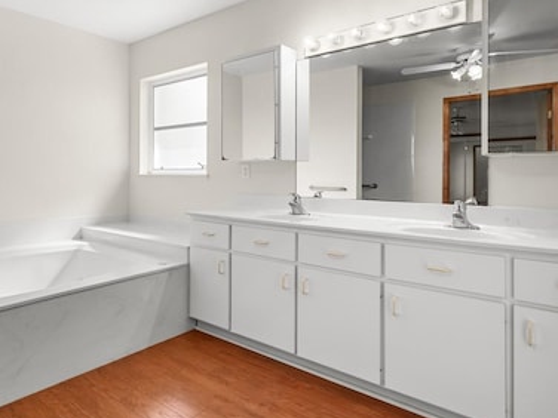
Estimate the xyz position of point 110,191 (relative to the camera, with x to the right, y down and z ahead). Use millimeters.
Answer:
(-1605, -163, 3914)

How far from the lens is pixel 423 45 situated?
2493mm

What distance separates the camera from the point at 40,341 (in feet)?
6.44

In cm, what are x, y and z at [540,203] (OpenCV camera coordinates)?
(117, -2, 225)

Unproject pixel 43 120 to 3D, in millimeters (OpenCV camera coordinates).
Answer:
(-1947, -734, 3316)

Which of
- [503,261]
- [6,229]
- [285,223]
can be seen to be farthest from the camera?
[6,229]

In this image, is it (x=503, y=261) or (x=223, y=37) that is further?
(x=223, y=37)

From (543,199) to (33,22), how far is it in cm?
359

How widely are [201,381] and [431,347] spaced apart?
1.10 metres

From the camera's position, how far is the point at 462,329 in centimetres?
189

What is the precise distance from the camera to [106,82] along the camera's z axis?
12.5 feet

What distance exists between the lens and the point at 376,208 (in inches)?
105

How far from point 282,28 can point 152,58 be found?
142 cm

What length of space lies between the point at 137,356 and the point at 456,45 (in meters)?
2.42

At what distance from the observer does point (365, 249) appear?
2.13 m

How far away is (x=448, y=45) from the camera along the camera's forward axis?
2.44 m

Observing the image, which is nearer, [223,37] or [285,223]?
[285,223]

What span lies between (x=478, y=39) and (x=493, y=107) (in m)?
0.37

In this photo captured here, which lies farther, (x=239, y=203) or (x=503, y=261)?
(x=239, y=203)

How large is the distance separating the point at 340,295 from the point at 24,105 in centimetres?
279

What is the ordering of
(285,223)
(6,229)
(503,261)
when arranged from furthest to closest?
(6,229)
(285,223)
(503,261)

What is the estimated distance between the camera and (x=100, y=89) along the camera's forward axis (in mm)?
3757

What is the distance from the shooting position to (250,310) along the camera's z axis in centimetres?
257
